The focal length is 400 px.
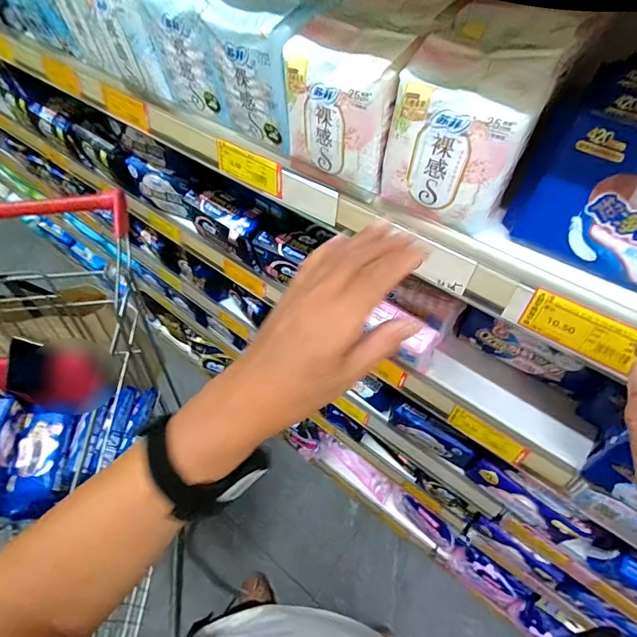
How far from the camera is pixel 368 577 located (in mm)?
1175

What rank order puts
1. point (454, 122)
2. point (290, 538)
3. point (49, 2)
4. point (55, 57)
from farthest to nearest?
point (290, 538) > point (55, 57) > point (49, 2) > point (454, 122)

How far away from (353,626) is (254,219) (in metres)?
0.500

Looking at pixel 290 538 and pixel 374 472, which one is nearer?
pixel 374 472

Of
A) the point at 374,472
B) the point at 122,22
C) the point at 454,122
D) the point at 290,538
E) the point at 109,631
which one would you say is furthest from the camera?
the point at 290,538

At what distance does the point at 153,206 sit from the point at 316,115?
0.502m

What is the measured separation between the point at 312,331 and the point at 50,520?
22.2 cm

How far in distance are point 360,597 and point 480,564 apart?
0.439 meters

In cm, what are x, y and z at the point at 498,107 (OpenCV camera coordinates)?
(11.7, -13.7, 25.9)

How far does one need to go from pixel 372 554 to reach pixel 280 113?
121.9 cm

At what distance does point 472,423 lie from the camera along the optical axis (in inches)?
20.16

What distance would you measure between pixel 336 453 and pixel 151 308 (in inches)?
31.18

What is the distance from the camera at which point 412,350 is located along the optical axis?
481mm

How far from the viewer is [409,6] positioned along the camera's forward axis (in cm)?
33.1

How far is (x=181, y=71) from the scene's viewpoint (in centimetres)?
41.9

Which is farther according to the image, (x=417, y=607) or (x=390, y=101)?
(x=417, y=607)

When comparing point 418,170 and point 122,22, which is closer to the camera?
point 418,170

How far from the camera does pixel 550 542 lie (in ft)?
2.010

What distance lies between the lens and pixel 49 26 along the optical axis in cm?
52.1

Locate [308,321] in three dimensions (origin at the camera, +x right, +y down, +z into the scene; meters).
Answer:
(-0.007, 0.002, 0.253)

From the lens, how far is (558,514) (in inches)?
22.14

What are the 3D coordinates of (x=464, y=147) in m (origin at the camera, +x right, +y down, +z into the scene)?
(0.104, -0.121, 0.283)

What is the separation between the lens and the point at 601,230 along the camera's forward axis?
0.284 meters
